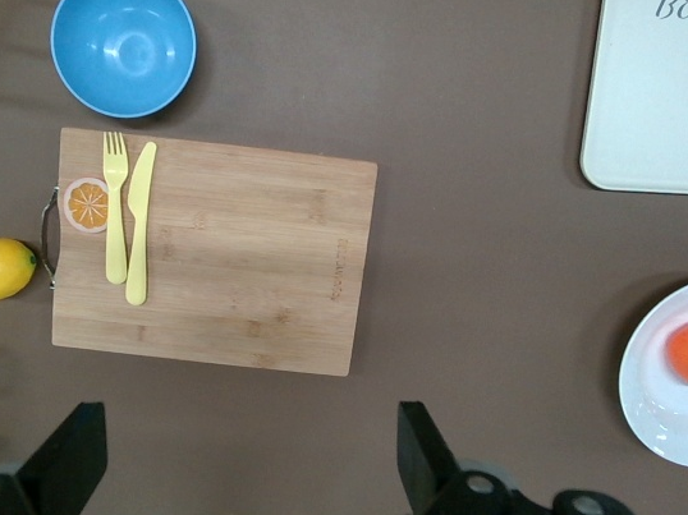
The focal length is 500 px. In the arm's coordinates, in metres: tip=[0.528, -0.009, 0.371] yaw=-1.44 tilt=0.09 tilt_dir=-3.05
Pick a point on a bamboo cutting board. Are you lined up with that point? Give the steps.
Bamboo cutting board: at (258, 231)
Going straight down, the gripper lands at: (275, 221)
Offset right in the image ≈ -0.017 m
Offset up in the image ≈ -0.010 m
Image right, in the arm's axes = (cos(yaw), sin(yaw)) = (cos(-1.44), sin(-1.44)) = (0.130, -0.991)
Image up, in the arm's axes = (-sin(yaw), cos(yaw)) = (0.991, 0.130)
Move = offset right × image right + offset up × image up = -0.017 × (0.130, -0.991) + (-0.010) × (0.991, 0.130) = (-0.012, 0.016) m
New position = tip + move = (0.528, -0.009) + (-0.012, 0.016) = (0.516, 0.007) m
Distance to move = √((-0.012)² + 0.016²) = 0.02000 m
Lined up (within 0.02 m)? 0.02000 ≥ 0.02, so no
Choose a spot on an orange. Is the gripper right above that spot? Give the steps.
Orange: at (85, 194)
Going straight down, the gripper lands at: (275, 221)
Offset right in the image ≈ -0.197 m
Offset up in the image ≈ 0.034 m
Image right, in the arm's axes = (cos(yaw), sin(yaw)) = (cos(-1.44), sin(-1.44)) = (0.130, -0.991)
Image up, in the arm's axes = (-sin(yaw), cos(yaw)) = (0.991, 0.130)
Move = offset right × image right + offset up × image up = -0.197 × (0.130, -0.991) + 0.034 × (0.991, 0.130) = (0.008, 0.200) m
New position = tip + move = (0.528, -0.009) + (0.008, 0.200) = (0.536, 0.191) m
Distance to move = √(0.008² + 0.200²) = 0.200 m
Lined up (within 0.02 m)? 0.200 ≥ 0.02, so no
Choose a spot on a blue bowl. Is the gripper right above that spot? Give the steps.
Blue bowl: at (122, 35)
Going straight down, the gripper lands at: (275, 221)
Offset right in the image ≈ -0.149 m
Offset up in the image ≈ 0.193 m
Image right, in the arm's axes = (cos(yaw), sin(yaw)) = (cos(-1.44), sin(-1.44)) = (0.130, -0.991)
Image up, in the arm's axes = (-sin(yaw), cos(yaw)) = (0.991, 0.130)
Move = offset right × image right + offset up × image up = -0.149 × (0.130, -0.991) + 0.193 × (0.991, 0.130) = (0.172, 0.173) m
New position = tip + move = (0.528, -0.009) + (0.172, 0.173) = (0.700, 0.164) m
Distance to move = √(0.172² + 0.173²) = 0.244 m
Lined up (within 0.02 m)? 0.244 ≥ 0.02, so no
